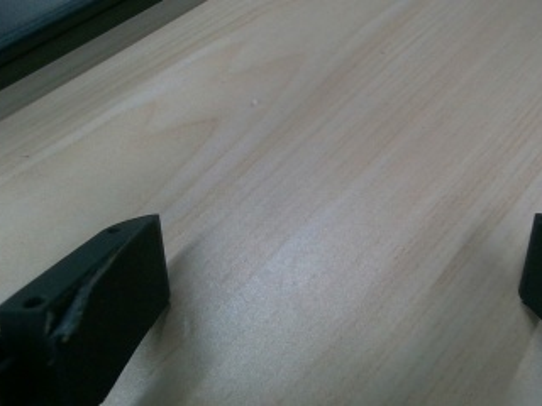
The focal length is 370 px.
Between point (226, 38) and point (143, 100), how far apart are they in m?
0.05

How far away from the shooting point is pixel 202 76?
0.507ft

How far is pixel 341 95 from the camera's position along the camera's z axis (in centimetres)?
14.3

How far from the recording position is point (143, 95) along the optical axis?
152 mm

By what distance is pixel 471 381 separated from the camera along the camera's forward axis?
0.09 meters

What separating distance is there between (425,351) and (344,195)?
5.3 centimetres

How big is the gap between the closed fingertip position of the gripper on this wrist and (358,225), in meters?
0.008

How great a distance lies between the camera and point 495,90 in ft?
0.45

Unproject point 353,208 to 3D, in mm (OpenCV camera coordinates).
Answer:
(27, 2, 118)

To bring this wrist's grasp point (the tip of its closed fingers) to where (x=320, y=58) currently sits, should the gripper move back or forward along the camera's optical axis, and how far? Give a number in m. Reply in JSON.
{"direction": "forward", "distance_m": 0.042}

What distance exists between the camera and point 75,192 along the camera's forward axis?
0.13 m

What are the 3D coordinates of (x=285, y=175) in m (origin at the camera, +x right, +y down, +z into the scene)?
(0.005, -0.010, 0.128)

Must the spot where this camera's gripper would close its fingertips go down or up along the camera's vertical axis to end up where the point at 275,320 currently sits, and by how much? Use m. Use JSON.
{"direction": "down", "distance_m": 0.026}

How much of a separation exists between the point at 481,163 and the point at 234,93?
9.7 cm

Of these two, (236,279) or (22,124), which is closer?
(236,279)

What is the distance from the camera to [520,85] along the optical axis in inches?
5.40

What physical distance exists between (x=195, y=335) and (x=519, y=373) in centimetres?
8.7

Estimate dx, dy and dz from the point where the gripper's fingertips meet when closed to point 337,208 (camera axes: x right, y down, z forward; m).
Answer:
(0.001, -0.006, 0.007)

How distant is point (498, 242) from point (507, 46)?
9.5 cm

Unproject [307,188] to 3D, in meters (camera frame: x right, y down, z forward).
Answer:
(0.013, -0.005, 0.124)

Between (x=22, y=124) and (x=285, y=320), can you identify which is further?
(x=22, y=124)

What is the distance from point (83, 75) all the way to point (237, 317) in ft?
0.40

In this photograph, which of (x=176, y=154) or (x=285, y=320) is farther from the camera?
(x=176, y=154)

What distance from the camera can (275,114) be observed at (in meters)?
0.14

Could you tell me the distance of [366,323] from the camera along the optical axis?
101 mm
